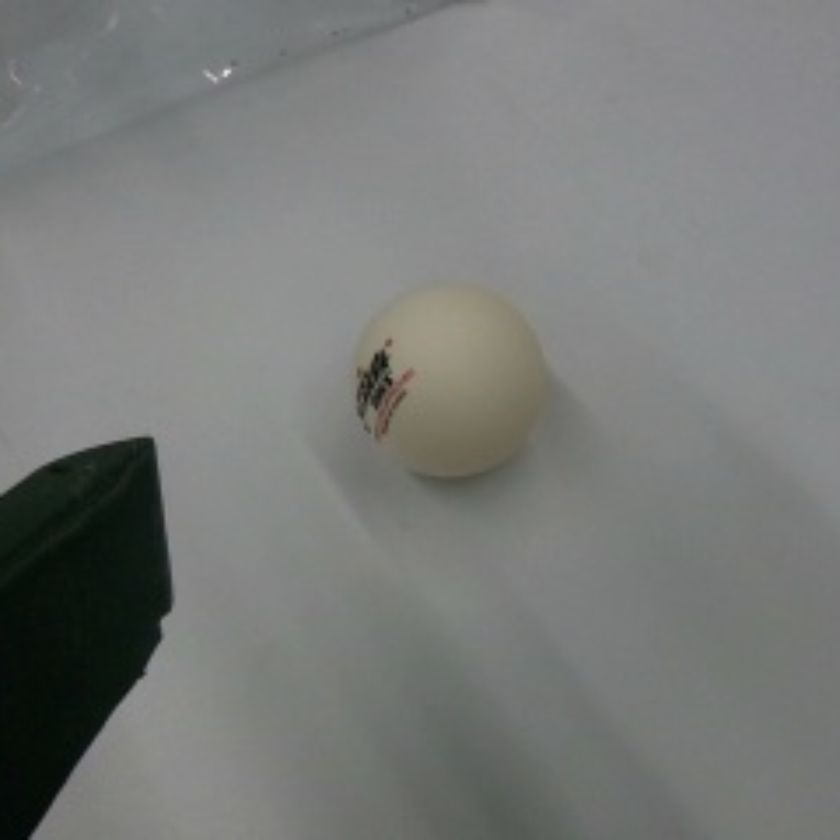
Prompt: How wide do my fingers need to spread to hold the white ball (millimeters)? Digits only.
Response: 37

